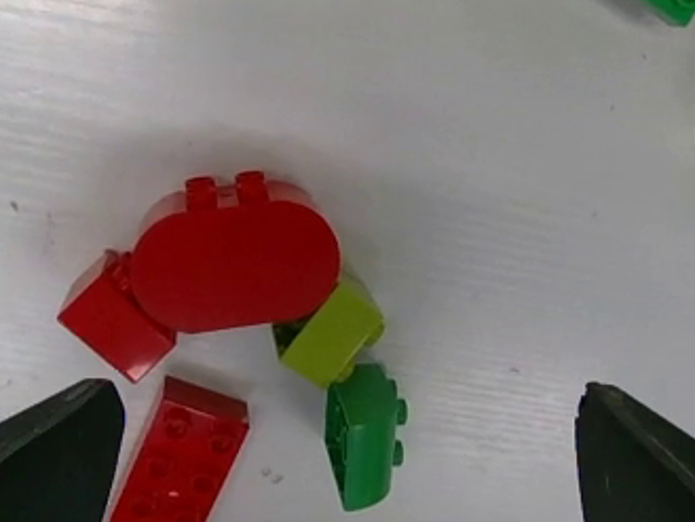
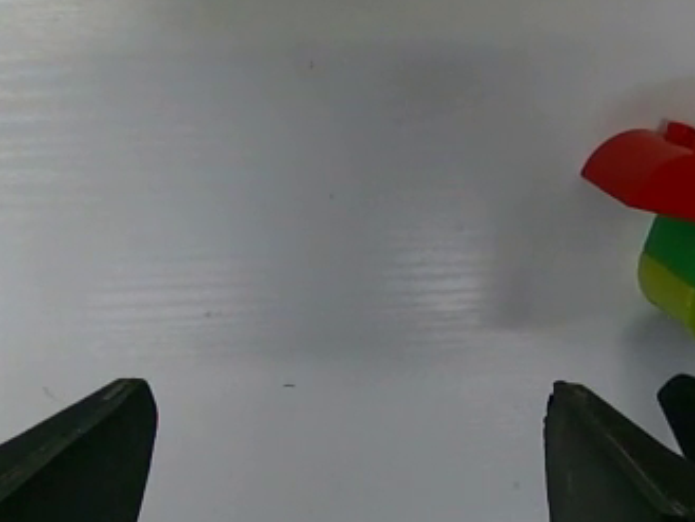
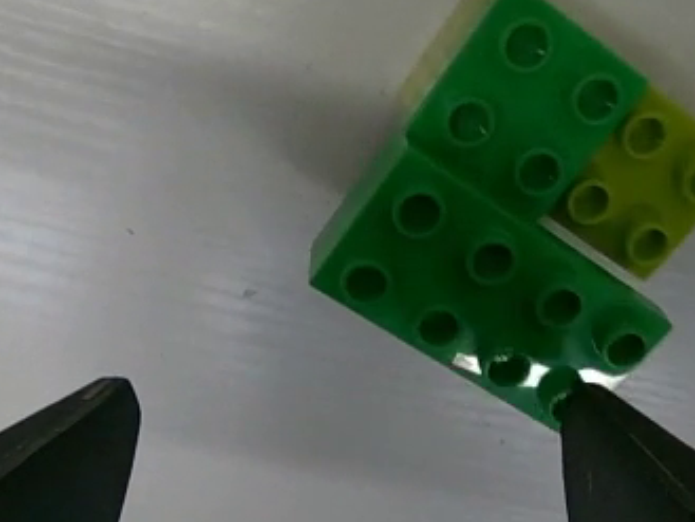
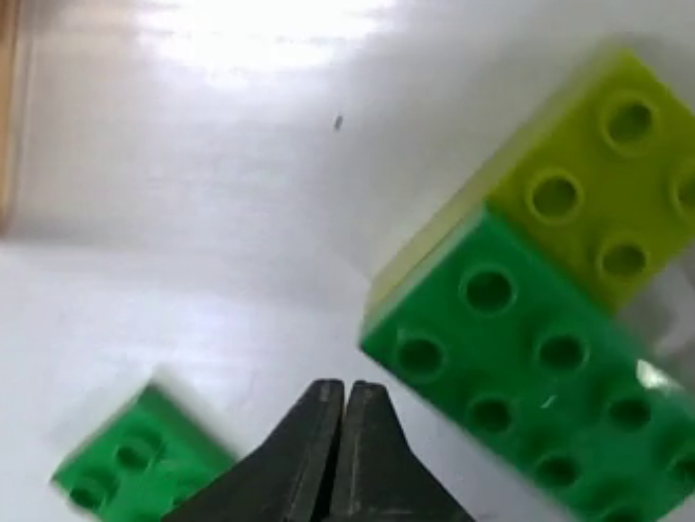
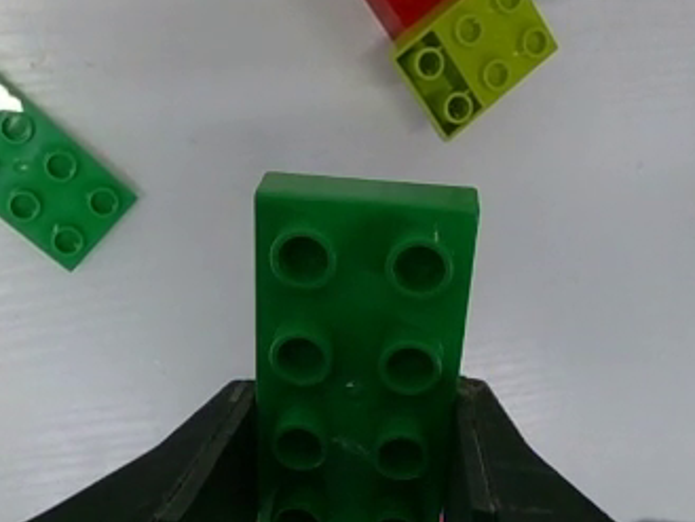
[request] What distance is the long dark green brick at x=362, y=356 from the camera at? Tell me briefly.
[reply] 0.124 m.
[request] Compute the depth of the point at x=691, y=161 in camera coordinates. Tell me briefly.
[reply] About 0.332 m from the camera.
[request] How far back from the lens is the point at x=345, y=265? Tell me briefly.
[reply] Its depth is about 0.118 m.
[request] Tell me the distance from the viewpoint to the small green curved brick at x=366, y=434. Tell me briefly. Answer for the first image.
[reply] 0.264 m.
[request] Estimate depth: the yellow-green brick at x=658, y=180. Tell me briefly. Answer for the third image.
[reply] The yellow-green brick at x=658, y=180 sits about 0.164 m away.
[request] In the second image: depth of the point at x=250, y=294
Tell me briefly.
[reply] 0.255 m or so.
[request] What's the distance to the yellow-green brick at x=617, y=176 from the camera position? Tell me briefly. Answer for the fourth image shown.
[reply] The depth is 0.134 m.
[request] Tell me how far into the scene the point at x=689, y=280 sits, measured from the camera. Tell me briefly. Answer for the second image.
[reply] Looks like 0.249 m.
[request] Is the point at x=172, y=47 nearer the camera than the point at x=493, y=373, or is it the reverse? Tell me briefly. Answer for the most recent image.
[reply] The nearer one is the point at x=172, y=47.
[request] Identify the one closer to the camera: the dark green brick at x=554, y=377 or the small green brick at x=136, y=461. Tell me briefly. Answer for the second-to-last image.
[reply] Going with the dark green brick.
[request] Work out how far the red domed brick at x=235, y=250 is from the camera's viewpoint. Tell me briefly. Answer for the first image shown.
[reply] 0.249 m, roughly.
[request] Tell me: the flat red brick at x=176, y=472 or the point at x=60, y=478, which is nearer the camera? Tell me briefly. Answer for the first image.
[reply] That would be the point at x=60, y=478.
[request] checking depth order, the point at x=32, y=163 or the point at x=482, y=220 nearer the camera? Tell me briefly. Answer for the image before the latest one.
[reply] the point at x=482, y=220
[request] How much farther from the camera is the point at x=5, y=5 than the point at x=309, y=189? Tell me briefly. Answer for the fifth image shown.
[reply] About 0.128 m.
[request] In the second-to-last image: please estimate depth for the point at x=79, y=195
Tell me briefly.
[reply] The depth is 0.168 m.
